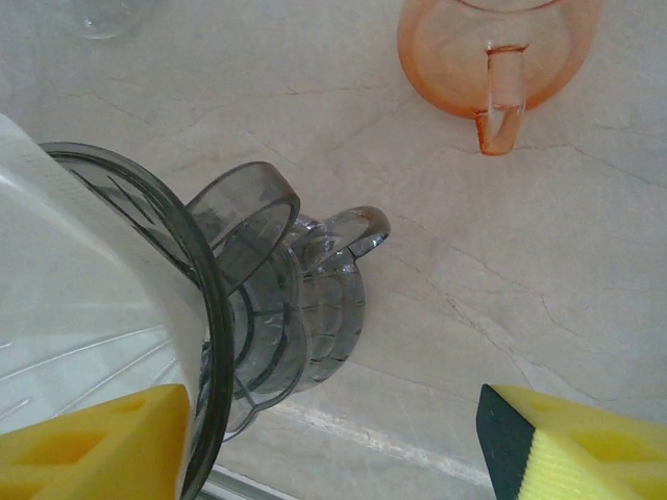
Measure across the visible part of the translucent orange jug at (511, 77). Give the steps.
Physical span ≈ 9.2 cm
Opposite edges: (408, 77), (571, 77)
Span in the image = 571 - 408 = 163 px
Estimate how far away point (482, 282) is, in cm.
23.7
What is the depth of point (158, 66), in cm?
30.1
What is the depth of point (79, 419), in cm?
7.3
